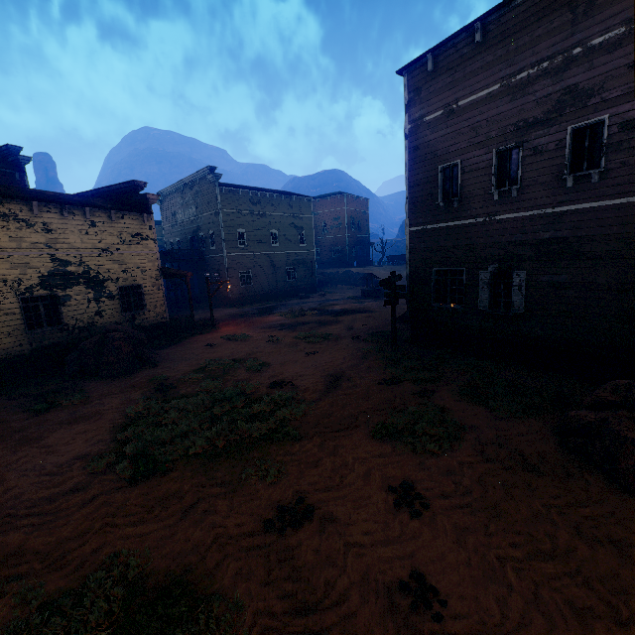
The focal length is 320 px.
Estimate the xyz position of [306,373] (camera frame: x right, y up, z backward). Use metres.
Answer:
(-0.42, -2.05, -11.60)

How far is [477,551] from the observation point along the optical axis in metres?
4.26

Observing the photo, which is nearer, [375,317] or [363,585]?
[363,585]

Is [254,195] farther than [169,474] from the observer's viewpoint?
Yes

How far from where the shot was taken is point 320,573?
410 centimetres

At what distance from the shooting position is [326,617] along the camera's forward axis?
3586 mm

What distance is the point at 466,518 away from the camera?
4.77 metres

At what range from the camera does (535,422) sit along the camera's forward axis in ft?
23.7

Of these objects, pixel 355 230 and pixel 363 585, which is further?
pixel 355 230

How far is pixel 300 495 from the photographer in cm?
550

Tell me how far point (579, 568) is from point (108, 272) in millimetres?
18734

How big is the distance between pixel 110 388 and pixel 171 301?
23.3 metres

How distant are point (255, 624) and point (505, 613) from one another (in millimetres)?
2797

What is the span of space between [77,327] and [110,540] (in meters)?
12.7

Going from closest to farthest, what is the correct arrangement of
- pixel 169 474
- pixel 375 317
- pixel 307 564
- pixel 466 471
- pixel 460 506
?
1. pixel 307 564
2. pixel 460 506
3. pixel 466 471
4. pixel 169 474
5. pixel 375 317

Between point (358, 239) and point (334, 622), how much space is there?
5163 centimetres

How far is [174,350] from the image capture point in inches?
629

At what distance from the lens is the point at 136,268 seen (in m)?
17.0

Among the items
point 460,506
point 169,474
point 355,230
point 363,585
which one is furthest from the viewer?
point 355,230

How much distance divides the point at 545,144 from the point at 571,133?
616 mm

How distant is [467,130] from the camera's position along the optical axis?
432 inches

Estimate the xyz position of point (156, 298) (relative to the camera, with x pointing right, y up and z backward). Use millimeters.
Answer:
(-9212, 1105, -18141)

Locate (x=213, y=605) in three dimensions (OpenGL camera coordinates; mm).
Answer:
(-1247, -3466, -3818)
